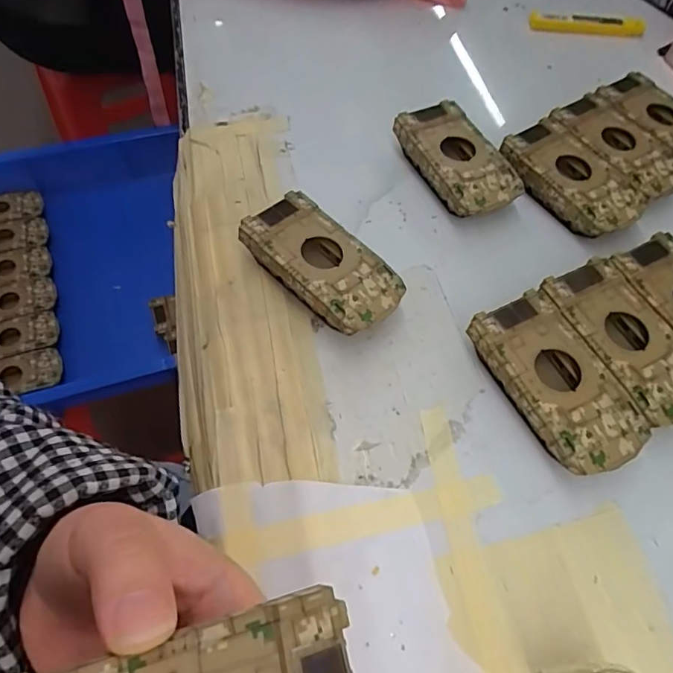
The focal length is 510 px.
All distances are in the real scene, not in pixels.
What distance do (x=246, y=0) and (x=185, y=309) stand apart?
0.349 m

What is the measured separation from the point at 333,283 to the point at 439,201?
4.76 inches

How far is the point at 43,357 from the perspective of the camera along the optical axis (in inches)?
22.45

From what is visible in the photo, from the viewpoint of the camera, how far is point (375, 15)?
19.68 inches

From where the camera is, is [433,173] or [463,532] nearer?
[463,532]

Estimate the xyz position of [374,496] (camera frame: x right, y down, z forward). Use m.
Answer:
(0.019, 0.079, 0.256)

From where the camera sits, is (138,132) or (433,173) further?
(138,132)

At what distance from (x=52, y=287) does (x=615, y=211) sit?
60.4cm

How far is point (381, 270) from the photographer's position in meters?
0.294

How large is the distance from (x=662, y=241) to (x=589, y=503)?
0.168m

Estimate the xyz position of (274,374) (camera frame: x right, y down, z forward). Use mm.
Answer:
(-34, 20, 274)

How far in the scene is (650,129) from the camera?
1.210 feet

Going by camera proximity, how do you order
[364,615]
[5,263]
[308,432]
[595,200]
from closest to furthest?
[364,615] < [308,432] < [595,200] < [5,263]

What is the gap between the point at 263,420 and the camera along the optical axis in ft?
0.868

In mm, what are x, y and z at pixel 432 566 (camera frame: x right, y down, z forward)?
(45, 107, 243)

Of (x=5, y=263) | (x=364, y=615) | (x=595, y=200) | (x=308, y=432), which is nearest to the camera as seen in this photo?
(x=364, y=615)

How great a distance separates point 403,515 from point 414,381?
0.236 feet

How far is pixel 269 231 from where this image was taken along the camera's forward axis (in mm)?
293

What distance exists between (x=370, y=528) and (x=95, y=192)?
2.163ft

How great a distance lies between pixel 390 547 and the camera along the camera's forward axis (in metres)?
0.245

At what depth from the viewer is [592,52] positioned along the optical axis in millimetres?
470

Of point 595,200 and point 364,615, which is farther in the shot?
point 595,200

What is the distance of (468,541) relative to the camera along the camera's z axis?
25.0 cm
